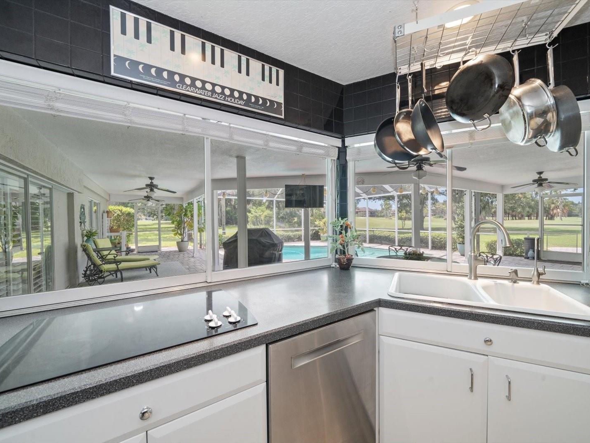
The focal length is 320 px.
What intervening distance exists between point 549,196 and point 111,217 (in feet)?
8.54

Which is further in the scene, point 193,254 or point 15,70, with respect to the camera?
point 193,254

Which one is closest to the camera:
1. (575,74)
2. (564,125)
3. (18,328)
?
(18,328)

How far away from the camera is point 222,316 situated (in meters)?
1.34

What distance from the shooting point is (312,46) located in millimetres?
2030

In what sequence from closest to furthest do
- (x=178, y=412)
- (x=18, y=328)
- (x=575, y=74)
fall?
(x=178, y=412)
(x=18, y=328)
(x=575, y=74)

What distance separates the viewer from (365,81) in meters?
2.54

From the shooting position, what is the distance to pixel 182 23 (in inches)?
69.5

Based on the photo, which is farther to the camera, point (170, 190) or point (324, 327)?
point (170, 190)

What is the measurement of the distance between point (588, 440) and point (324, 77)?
8.34 feet

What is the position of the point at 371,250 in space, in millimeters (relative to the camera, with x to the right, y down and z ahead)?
(646, 246, 2665)

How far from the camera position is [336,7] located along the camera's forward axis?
1.65 m

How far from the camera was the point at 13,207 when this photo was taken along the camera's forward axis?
4.55 feet

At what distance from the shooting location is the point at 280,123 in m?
2.28

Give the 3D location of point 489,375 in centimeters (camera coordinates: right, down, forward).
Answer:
(87, 69, 141)

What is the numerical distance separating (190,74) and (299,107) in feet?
2.77

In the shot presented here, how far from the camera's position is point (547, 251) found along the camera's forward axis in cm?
197

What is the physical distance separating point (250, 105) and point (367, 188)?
1.21 meters

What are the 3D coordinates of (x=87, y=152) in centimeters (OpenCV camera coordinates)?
(-105, -35, 160)

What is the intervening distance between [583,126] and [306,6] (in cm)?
171

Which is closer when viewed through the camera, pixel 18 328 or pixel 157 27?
pixel 18 328

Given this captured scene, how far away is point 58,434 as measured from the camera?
2.77ft

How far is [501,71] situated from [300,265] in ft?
5.82
